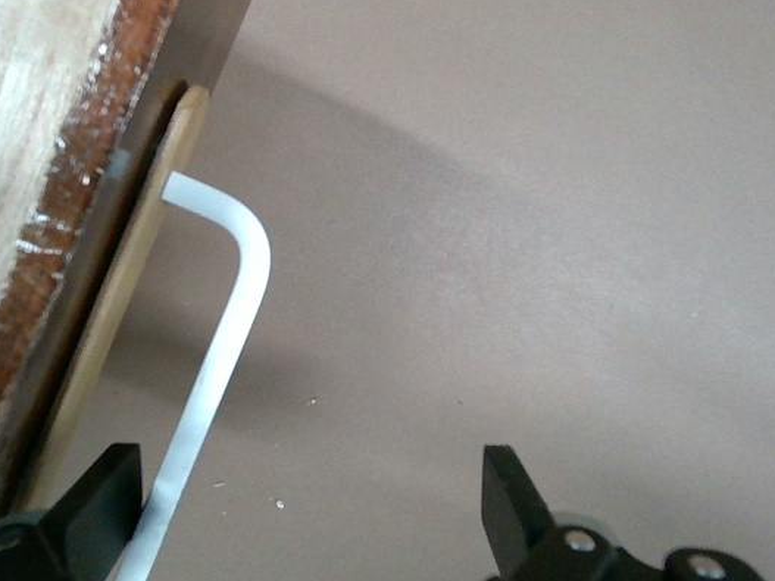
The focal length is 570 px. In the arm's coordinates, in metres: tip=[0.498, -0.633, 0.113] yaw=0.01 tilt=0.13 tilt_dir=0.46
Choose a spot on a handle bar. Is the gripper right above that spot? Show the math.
Handle bar: at (216, 349)
Spot straight below the gripper: (301, 378)
Gap right in the image ≈ -0.024 m
Gap up in the image ≈ 0.042 m
Image right, in the arm's axes = (cos(yaw), sin(yaw)) = (cos(0.01), sin(0.01)) = (1.000, 0.010)
Image up, in the arm's axes = (-sin(yaw), cos(yaw)) = (-0.010, 1.000)
Move = gap right × image right + gap up × image up = -0.024 × (1.000, 0.010) + 0.042 × (-0.010, 1.000) = (-0.024, 0.042) m
New position = tip + move = (0.498, -0.633) + (-0.024, 0.042) = (0.474, -0.591) m
Distance to move = √((-0.024)² + 0.042²) = 0.048 m
Lined up (within 0.02 m)? 0.048 ≥ 0.02, so no
